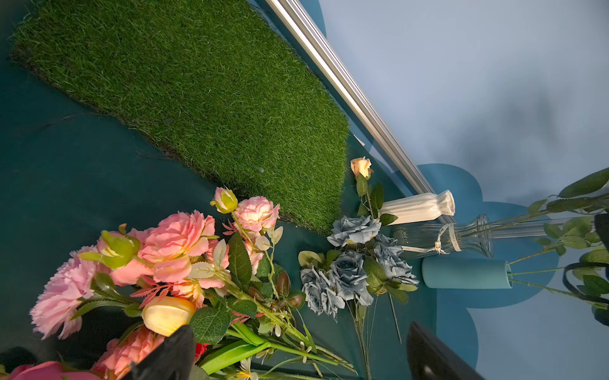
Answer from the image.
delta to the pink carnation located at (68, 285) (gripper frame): 18.8cm to the left / 4.4cm down / 6.4cm forward.
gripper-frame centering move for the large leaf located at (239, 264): 7.1cm to the left / 8.4cm down.
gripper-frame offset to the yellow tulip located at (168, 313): 12.2cm to the left / 8.5cm down / 7.1cm forward.
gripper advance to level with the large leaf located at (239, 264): 13.2cm.
